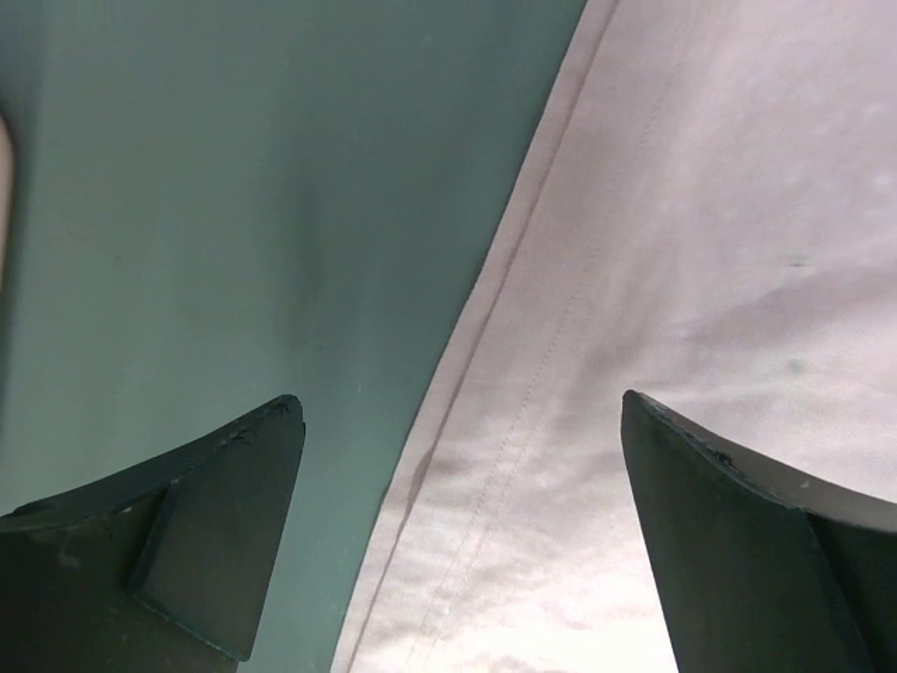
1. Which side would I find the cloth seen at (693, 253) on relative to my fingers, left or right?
Right.
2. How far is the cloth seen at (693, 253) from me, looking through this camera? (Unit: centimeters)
Estimated at 14.8 centimeters.
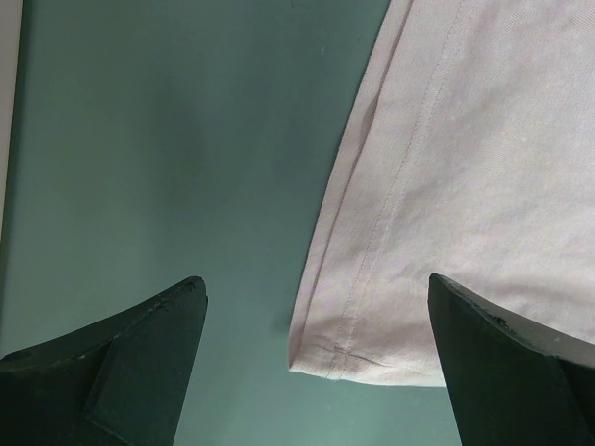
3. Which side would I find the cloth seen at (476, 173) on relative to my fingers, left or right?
Right.
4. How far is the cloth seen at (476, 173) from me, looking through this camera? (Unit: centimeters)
Estimated at 18.1 centimeters.
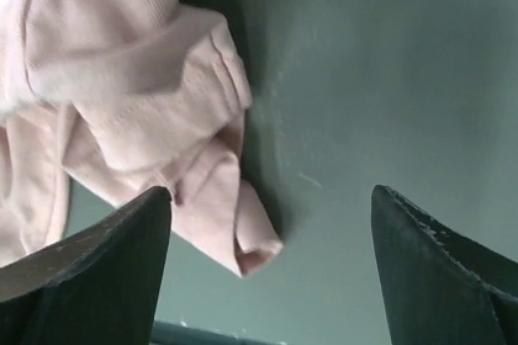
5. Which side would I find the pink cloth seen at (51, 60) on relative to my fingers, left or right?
Left.
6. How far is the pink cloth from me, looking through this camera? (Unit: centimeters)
Estimated at 11.5 centimeters.
